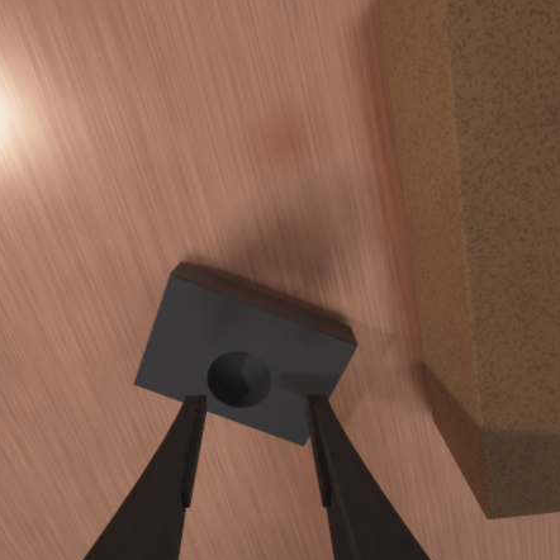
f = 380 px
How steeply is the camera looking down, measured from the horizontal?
70°
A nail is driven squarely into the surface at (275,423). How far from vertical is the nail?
0°
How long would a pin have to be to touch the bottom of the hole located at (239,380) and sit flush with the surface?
1 cm
